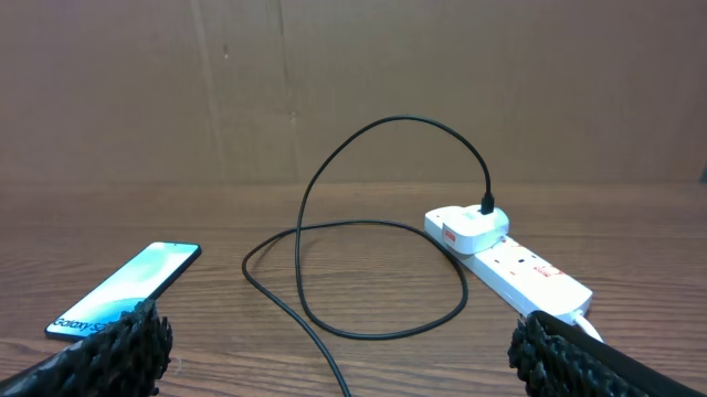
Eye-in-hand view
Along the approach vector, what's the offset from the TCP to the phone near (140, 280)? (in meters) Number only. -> 0.255
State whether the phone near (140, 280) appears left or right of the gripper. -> left
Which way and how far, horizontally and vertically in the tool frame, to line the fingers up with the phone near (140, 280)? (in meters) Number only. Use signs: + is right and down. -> -0.240, 0.183
